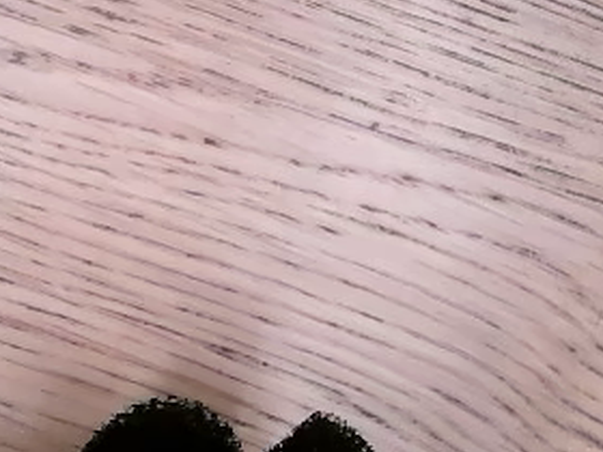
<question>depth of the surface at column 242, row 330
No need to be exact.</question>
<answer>0.11 m.</answer>
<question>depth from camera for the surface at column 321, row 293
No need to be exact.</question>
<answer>It's roughly 0.11 m from the lens.</answer>
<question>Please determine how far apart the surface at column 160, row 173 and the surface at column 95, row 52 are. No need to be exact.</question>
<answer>approx 0.02 m</answer>
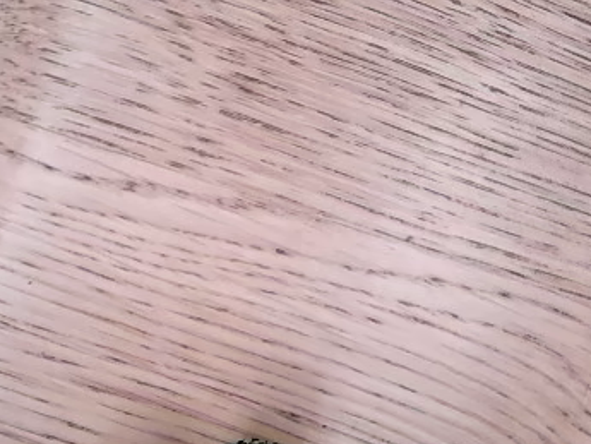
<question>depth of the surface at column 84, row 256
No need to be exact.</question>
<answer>0.10 m.</answer>
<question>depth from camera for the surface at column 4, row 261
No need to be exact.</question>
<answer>It's roughly 0.10 m from the lens.</answer>
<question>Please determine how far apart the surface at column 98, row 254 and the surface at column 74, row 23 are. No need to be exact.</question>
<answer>approx 0.04 m</answer>
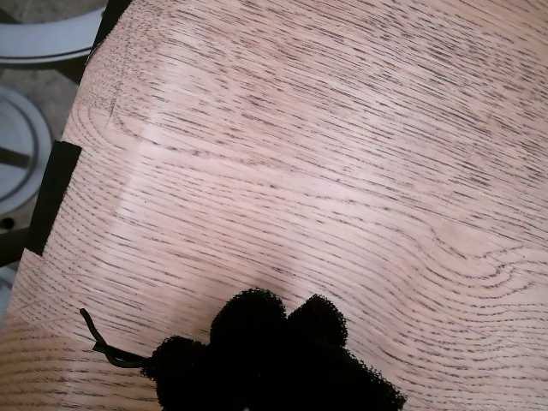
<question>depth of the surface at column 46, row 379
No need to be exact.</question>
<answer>0.10 m.</answer>
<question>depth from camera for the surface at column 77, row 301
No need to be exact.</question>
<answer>It's roughly 0.10 m from the lens.</answer>
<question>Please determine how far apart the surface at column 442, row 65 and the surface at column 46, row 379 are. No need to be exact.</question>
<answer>approx 0.18 m</answer>
